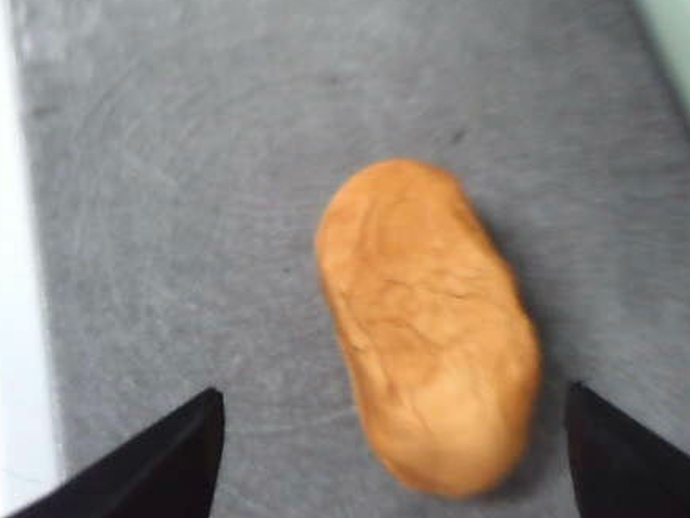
The distance from the camera to the potato comes out to 7 in.
Relative to the gripper, the potato is on the right.
